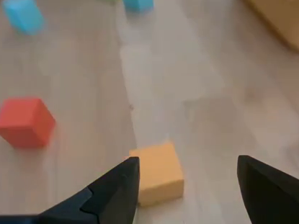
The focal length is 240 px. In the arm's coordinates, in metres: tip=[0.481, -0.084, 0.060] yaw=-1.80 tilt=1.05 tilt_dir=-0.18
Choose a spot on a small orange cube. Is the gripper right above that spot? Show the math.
Small orange cube: at (158, 181)
Spot straight below the gripper: (186, 212)
Gap right in the image ≈ -0.017 m
Gap up in the image ≈ 0.008 m
Image right, in the arm's axes = (cos(yaw), sin(yaw)) = (cos(-1.80), sin(-1.80)) = (-0.227, -0.974)
Image up, in the arm's axes = (-sin(yaw), cos(yaw)) = (0.974, -0.227)
Move = gap right × image right + gap up × image up = -0.017 × (-0.227, -0.974) + 0.008 × (0.974, -0.227) = (0.012, 0.015) m
New position = tip + move = (0.481, -0.084) + (0.012, 0.015) = (0.493, -0.069) m
Length of the move = √(0.012² + 0.015²) = 0.019 m
Lined up (within 0.02 m)? 0.019 < 0.02, so yes
